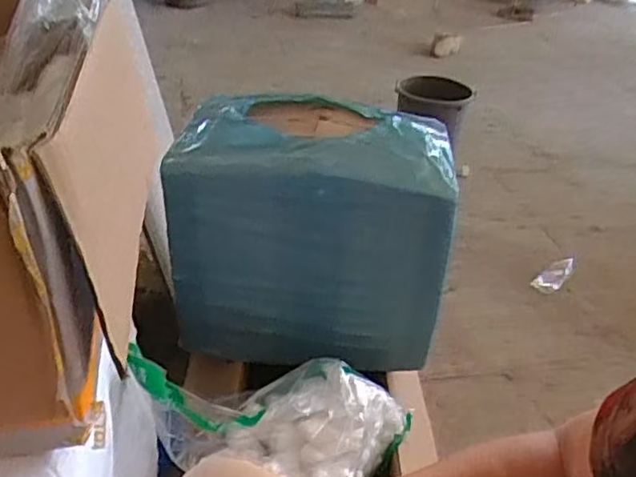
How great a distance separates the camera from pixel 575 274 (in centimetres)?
180.2

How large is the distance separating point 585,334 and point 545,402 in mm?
303

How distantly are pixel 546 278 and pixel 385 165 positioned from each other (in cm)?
109.4

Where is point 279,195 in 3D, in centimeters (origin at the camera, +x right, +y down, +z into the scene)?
(-5.3, -6.0, 87.7)

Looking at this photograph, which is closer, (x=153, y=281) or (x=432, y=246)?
(x=432, y=246)

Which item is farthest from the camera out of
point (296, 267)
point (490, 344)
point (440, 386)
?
point (490, 344)

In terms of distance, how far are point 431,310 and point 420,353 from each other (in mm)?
89

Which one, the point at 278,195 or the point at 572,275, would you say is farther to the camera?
the point at 572,275

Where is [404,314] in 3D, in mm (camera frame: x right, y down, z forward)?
(137, 122, 999)

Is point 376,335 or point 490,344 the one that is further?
point 490,344

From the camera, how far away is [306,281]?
3.077 feet

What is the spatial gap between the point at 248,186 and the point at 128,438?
0.364m

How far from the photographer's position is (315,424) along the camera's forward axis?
818 millimetres

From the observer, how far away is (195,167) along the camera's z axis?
88.7 centimetres

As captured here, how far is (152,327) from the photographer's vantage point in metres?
1.379

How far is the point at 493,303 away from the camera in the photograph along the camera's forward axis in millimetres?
1642

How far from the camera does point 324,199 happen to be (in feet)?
2.872

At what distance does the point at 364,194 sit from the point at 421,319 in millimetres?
264

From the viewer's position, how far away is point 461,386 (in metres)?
1.364

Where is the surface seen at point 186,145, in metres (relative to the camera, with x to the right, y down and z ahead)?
(-0.193, -0.137, 0.916)

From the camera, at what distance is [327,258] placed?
90.2cm

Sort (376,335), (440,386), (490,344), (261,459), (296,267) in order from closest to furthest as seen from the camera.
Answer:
(261,459)
(296,267)
(376,335)
(440,386)
(490,344)

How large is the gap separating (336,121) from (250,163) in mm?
205
